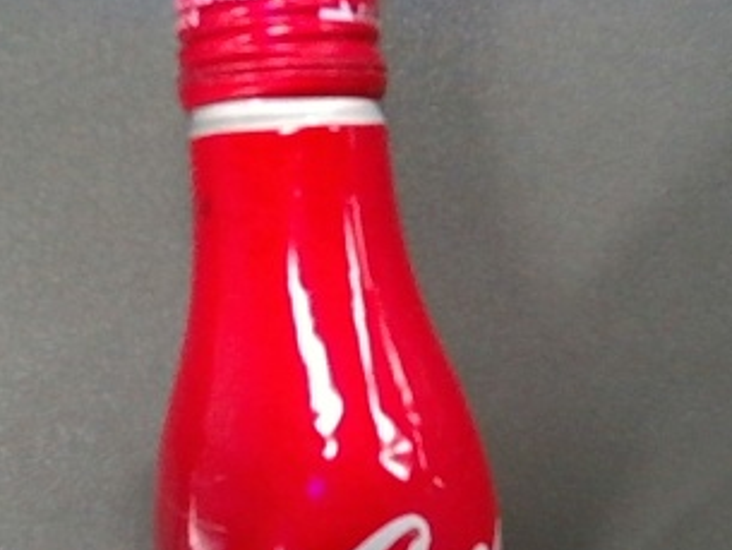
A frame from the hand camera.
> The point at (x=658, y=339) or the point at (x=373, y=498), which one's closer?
point at (x=373, y=498)
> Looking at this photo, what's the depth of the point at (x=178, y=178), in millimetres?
156
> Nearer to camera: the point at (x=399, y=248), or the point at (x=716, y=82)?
point at (x=399, y=248)
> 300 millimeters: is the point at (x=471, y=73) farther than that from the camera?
No
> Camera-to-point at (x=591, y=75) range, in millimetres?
155
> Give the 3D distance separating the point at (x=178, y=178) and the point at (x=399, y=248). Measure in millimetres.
50
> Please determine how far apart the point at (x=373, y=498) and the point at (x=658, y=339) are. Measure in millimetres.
73
